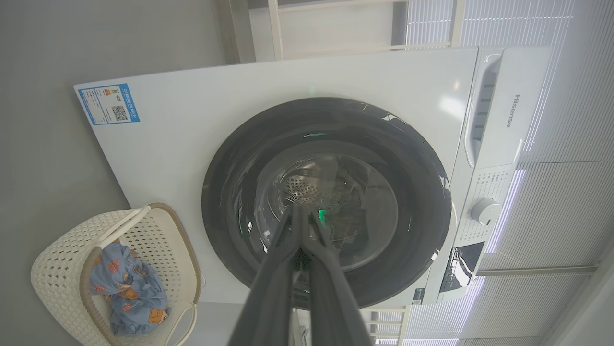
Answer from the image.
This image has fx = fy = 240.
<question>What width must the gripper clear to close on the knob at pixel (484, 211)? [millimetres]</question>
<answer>roughly 51 mm</answer>
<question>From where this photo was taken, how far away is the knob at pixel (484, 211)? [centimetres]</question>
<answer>roughly 46.0 cm</answer>
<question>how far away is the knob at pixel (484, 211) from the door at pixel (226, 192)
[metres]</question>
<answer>roughly 0.507 m</answer>
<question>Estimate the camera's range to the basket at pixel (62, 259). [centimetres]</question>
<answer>roughly 34.0 cm</answer>
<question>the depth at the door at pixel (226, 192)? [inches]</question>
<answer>roughly 17.6 in</answer>
